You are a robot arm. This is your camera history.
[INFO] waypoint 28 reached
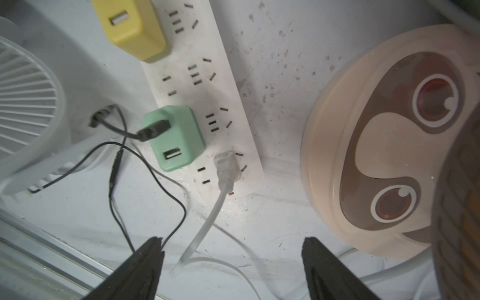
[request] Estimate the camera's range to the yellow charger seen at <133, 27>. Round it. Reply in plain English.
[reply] From where the picture was taken, the yellow charger seen at <133, 27> is about 11 cm away.
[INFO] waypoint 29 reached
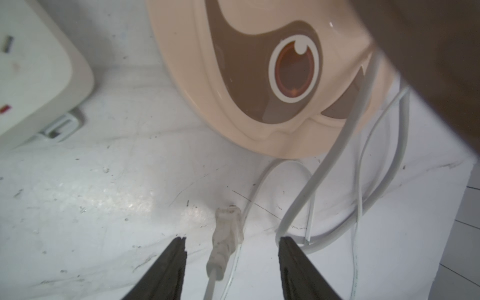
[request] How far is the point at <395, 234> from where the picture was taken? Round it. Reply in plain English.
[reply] The point at <395, 234> lies at roughly 21 cm from the camera.
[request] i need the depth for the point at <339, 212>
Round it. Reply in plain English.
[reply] From the viewpoint of this photo, the point at <339, 212> is 18 cm away.
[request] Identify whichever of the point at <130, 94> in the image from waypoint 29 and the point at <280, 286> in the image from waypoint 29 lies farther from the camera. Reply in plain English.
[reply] Of the point at <130, 94> in the image from waypoint 29 and the point at <280, 286> in the image from waypoint 29, the one sitting further away is the point at <280, 286> in the image from waypoint 29.
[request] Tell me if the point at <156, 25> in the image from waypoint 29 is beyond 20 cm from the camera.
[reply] No
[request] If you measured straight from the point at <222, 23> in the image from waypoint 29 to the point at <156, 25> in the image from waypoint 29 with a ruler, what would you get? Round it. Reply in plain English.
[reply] A string stretched from the point at <222, 23> in the image from waypoint 29 to the point at <156, 25> in the image from waypoint 29 would measure 4 cm.
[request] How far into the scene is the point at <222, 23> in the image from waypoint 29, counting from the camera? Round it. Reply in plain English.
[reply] In camera coordinates, the point at <222, 23> in the image from waypoint 29 has a depth of 10 cm.
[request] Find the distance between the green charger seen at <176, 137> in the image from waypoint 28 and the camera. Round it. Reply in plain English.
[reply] From where the picture was taken, the green charger seen at <176, 137> in the image from waypoint 28 is about 11 cm away.
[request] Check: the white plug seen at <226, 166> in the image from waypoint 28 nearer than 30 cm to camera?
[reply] Yes
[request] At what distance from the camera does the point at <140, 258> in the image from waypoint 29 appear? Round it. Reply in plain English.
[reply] Judging by eye, the point at <140, 258> in the image from waypoint 29 is 13 cm from the camera.
